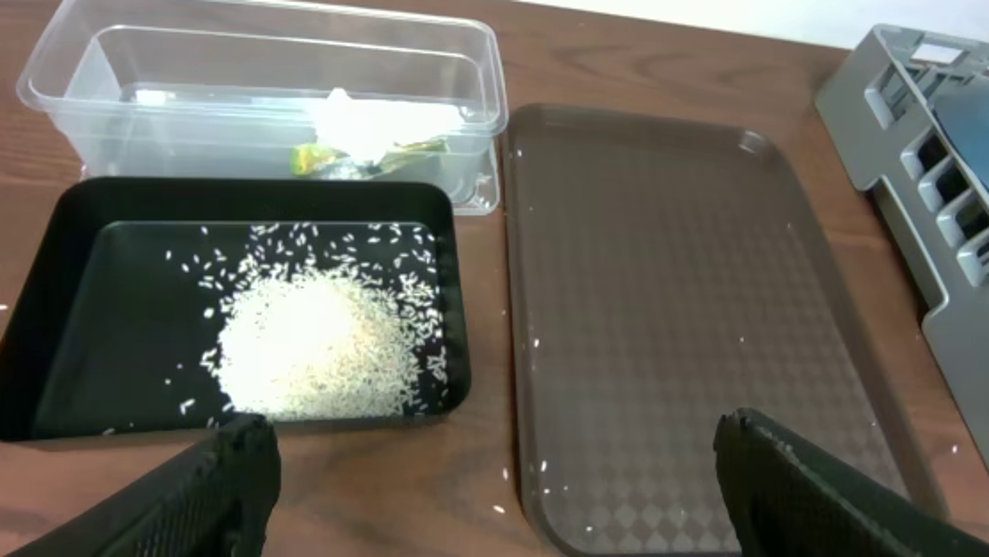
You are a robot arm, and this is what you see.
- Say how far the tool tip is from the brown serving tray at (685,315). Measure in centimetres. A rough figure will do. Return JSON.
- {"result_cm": 40}
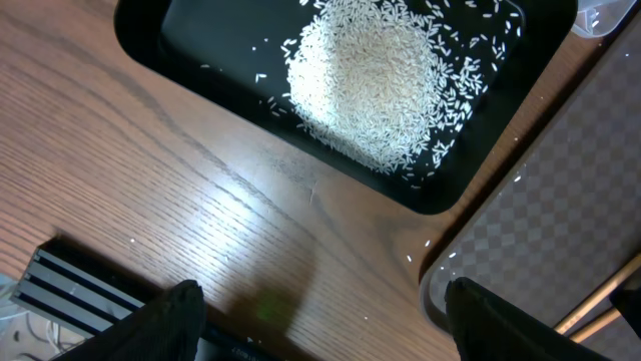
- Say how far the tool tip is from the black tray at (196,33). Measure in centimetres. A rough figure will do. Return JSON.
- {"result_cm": 23}
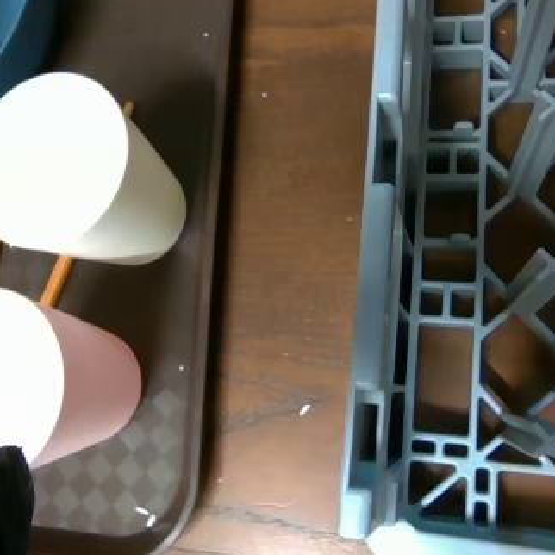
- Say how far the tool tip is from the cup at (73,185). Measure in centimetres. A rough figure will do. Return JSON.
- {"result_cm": 18}
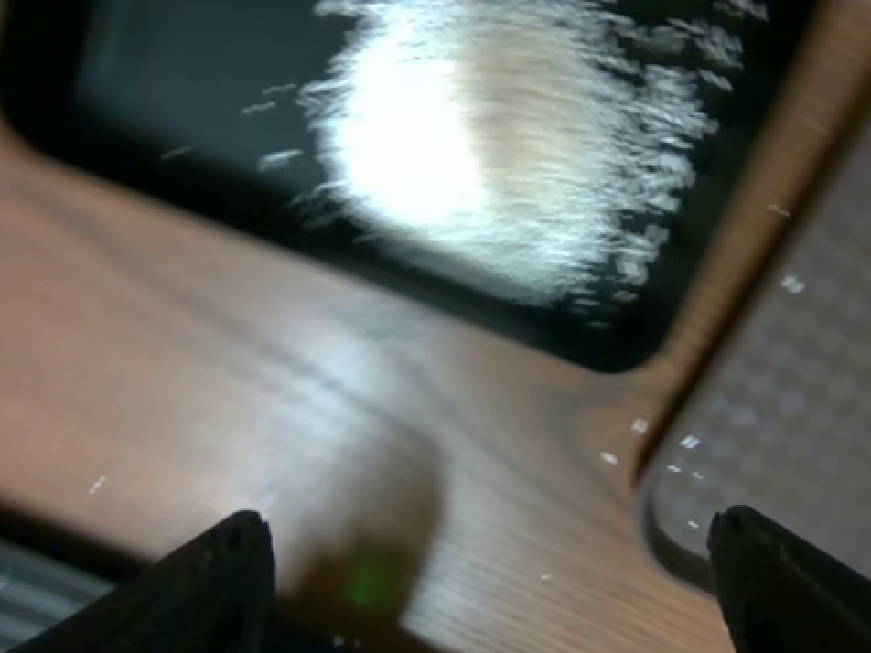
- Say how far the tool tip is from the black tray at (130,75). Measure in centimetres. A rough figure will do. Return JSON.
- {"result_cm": 25}
